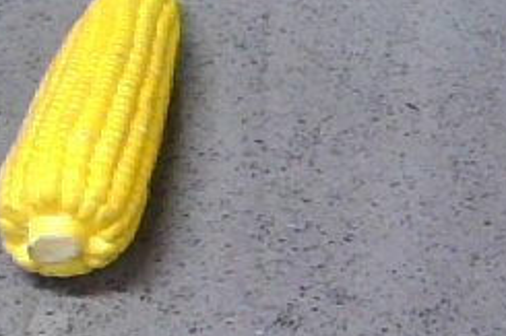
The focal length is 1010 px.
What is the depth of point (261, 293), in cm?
35.5
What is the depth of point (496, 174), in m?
0.41
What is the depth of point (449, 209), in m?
0.39
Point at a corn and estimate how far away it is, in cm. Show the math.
Location: (77, 172)
Edge pixels: (35, 97), (160, 139)
Apparent size = √((160 - 35)² + (139 - 97)²) = 132 px
Actual size ≈ 4.7 cm
Distance = focal length × actual size / apparent size = 1010 × 4.7 / 132 = 36.0 cm
